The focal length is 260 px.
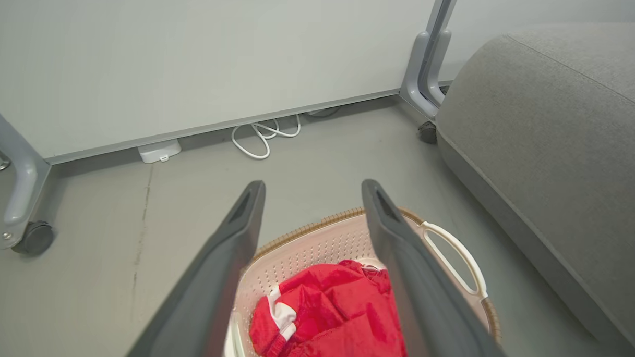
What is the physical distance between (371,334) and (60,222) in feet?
2.10

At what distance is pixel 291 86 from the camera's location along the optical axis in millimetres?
615

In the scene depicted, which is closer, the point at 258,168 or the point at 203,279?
the point at 203,279

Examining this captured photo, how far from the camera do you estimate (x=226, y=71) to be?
0.53 m

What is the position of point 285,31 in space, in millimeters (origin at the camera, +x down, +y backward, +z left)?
(-307, -514, 66)

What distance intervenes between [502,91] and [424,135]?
0.30 meters

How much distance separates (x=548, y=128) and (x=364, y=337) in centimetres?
38.0

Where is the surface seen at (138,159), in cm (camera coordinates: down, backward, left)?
(-4.7, -63.5, 45.2)

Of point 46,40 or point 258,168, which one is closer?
point 46,40

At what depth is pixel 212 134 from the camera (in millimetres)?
704

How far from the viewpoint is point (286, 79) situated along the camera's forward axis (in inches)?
23.50

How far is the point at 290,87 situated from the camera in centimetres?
61.5

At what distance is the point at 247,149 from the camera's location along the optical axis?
66.8cm

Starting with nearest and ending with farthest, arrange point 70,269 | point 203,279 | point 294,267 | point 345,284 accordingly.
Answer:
point 203,279
point 345,284
point 294,267
point 70,269

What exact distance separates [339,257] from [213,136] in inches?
18.99

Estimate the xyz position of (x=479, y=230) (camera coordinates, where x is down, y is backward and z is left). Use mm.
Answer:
(110, -533, -345)

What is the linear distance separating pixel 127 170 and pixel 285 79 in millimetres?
440

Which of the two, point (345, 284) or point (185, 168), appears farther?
point (185, 168)

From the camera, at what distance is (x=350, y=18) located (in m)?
0.54

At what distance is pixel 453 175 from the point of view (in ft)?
2.08

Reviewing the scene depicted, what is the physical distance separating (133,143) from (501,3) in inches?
39.56

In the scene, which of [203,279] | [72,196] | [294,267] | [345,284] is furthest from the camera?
[72,196]

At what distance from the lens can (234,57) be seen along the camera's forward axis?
517 millimetres
